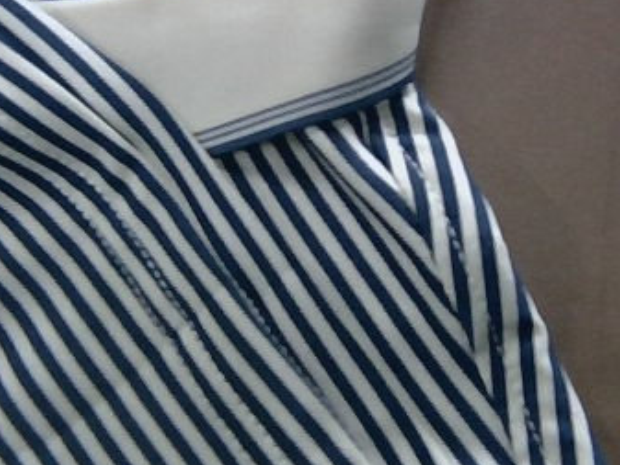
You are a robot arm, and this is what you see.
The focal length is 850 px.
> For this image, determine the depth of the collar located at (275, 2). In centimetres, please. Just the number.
18.5
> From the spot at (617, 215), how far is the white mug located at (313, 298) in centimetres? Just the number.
not found
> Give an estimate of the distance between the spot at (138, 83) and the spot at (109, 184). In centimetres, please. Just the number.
2.3
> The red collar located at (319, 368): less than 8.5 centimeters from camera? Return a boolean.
not in view
